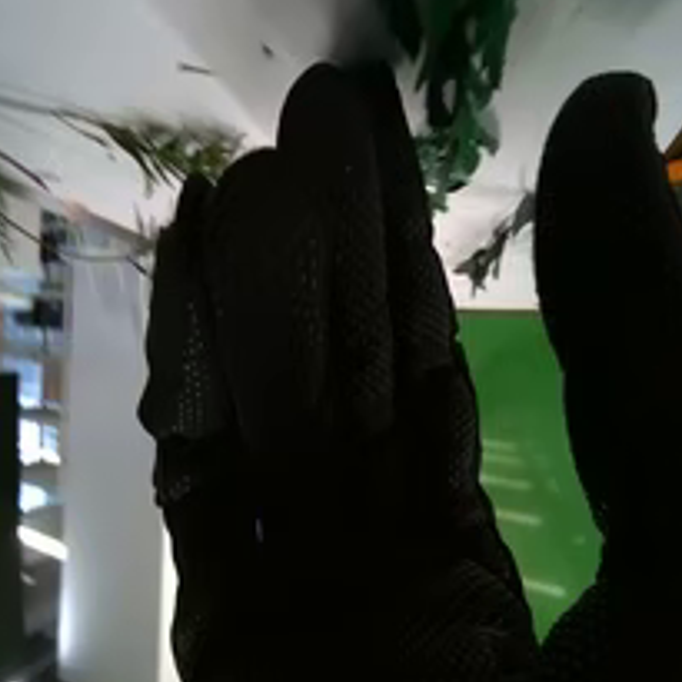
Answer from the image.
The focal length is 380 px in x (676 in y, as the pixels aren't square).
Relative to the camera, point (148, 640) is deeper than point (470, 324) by 1.56 m.
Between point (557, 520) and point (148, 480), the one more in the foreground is point (557, 520).
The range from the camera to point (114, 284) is 2.99 m.
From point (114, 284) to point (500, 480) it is 2.97 m.
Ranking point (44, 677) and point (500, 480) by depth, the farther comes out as point (44, 677).
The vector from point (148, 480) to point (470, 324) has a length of 2.56 m.
